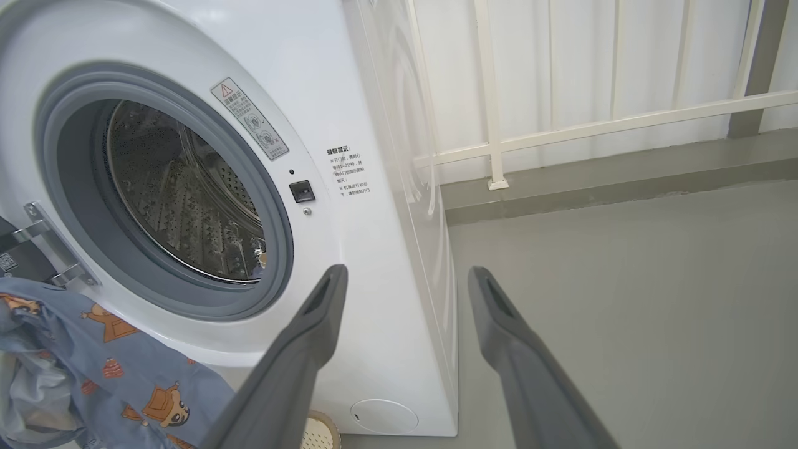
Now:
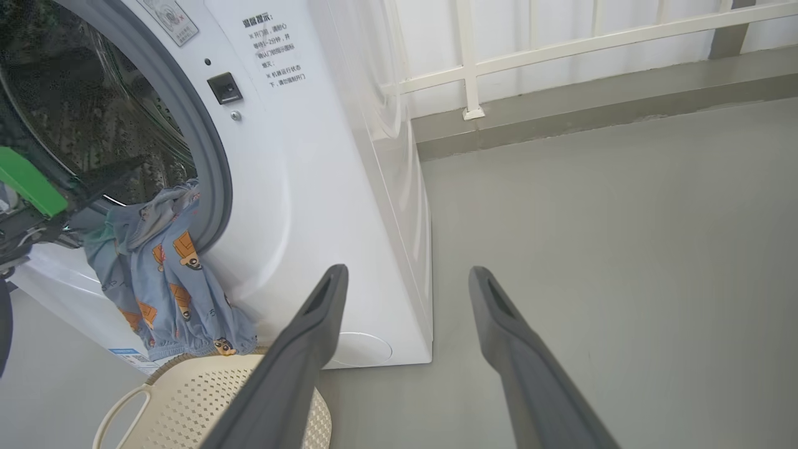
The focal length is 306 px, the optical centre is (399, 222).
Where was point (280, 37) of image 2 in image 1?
[354, 163]
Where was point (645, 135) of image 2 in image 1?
[667, 211]
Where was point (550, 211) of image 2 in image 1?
[575, 284]
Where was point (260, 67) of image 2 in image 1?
[335, 181]
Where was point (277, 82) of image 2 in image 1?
[346, 193]
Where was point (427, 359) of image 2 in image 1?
[453, 432]
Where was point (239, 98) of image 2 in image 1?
[312, 199]
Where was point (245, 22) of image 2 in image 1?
[329, 151]
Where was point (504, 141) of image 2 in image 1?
[527, 211]
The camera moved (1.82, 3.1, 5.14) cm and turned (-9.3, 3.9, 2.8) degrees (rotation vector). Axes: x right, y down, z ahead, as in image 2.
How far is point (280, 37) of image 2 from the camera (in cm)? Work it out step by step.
In image 1: (354, 163)
Lens distortion: small
Corrected for the turn = (354, 163) rotated by (9.3, -3.9, -2.8) degrees = (326, 111)
Parallax in y = 111 - 37 = 74 px
Pixels from centre = 111 - 222 = -111 px
Depth = (focal length · move down - pixels from centre · move ahead) / parallax = (306 · 3.1 - (-111) · 5.14) / 74 = (948.6 - (-570.54)) / 74 = 1519.14 / 74 = 20.5 cm
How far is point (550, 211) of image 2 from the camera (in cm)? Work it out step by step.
In image 1: (575, 284)
Lens distortion: small
Corrected for the turn = (575, 284) rotated by (9.3, -3.9, -2.8) degrees = (547, 225)
Parallax in y = 225 - 211 = 14 px
Pixels from centre = 225 - 222 = 3 px
Depth = (focal length · move down - pixels from centre · move ahead) / parallax = (306 · 3.1 - 3 · 5.14) / 14 = (948.6 - 15.42) / 14 = 933.18 / 14 = 66.7 cm
